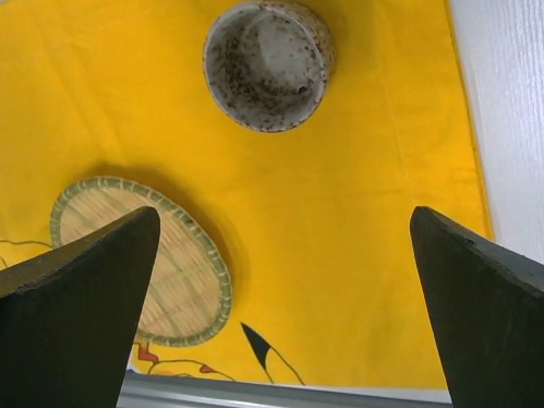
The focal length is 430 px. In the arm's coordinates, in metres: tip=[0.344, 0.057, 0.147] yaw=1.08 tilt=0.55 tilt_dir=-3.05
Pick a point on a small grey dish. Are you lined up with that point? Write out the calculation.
Small grey dish: at (268, 58)
Going straight down, the gripper lands at: (353, 104)
Gap right in the picture ≈ -0.054 m
Gap up in the picture ≈ 0.024 m
Picture right, in the arm's axes = (cos(yaw), sin(yaw)) = (cos(1.08), sin(1.08)) = (0.471, 0.882)
Picture up, in the arm's axes = (-sin(yaw), cos(yaw)) = (-0.882, 0.471)
Move = gap right × picture right + gap up × picture up = -0.054 × (0.471, 0.882) + 0.024 × (-0.882, 0.471) = (-0.047, -0.036) m
Target = tip + move = (0.344, 0.057) + (-0.047, -0.036) = (0.297, 0.021) m
Length of the move = √((-0.047)² + (-0.036)²) = 0.059 m
Lined up (within 0.02 m)? 0.059 ≥ 0.02, so no
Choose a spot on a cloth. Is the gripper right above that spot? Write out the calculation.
Cloth: at (74, 82)
Going straight down, the gripper lands at: (353, 104)
Gap right in the picture ≈ -0.214 m
Gap up in the picture ≈ -0.007 m (measured parallel to the ground, though from here the point appears above the landing spot)
Picture right, in the arm's axes = (cos(yaw), sin(yaw)) = (cos(1.08), sin(1.08)) = (0.471, 0.882)
Picture up, in the arm's axes = (-sin(yaw), cos(yaw)) = (-0.882, 0.471)
Move = gap right × picture right + gap up × picture up = -0.214 × (0.471, 0.882) + (-0.007) × (-0.882, 0.471) = (-0.095, -0.192) m
Target = tip + move = (0.344, 0.057) + (-0.095, -0.192) = (0.249, -0.135) m
Length of the move = √((-0.095)² + (-0.192)²) = 0.214 m
Lined up (within 0.02 m)? 0.214 ≥ 0.02, so no
